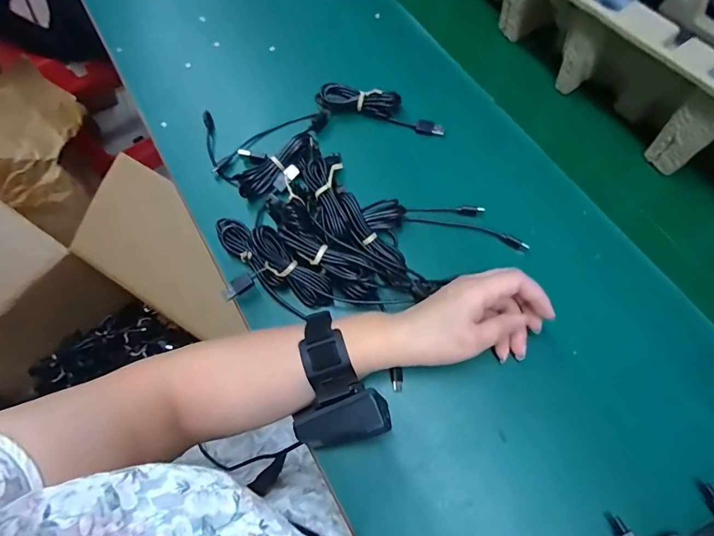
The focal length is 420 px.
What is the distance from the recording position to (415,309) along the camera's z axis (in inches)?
13.14

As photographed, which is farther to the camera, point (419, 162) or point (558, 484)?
point (419, 162)

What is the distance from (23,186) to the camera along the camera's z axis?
0.770 metres

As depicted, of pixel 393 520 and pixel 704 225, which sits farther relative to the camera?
pixel 704 225

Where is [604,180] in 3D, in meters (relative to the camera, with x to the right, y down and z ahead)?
(0.284, -0.100, 0.478)

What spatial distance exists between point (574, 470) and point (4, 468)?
37.0 cm

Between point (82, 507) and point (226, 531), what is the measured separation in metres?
0.069

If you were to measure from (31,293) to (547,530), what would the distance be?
0.838 m

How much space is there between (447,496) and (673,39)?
0.427 meters

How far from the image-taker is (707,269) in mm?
418

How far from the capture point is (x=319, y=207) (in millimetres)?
398

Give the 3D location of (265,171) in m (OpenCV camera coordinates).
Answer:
(-0.092, -0.098, 0.431)

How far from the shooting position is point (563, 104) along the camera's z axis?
0.485 m

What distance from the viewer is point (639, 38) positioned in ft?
1.193

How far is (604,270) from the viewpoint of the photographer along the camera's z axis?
0.381 meters

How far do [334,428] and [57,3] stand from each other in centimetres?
100.1

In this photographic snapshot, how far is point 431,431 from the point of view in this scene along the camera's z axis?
0.346 metres

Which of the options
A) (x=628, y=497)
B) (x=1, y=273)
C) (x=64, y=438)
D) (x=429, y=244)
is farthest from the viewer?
(x=1, y=273)

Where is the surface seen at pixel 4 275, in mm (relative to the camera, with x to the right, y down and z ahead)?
(-713, 15, 865)

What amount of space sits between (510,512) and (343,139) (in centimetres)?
39.1

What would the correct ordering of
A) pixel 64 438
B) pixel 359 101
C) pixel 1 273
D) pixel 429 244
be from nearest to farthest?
pixel 64 438 < pixel 429 244 < pixel 359 101 < pixel 1 273

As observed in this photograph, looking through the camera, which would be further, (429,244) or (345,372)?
(429,244)

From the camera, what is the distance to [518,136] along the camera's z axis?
42.9cm
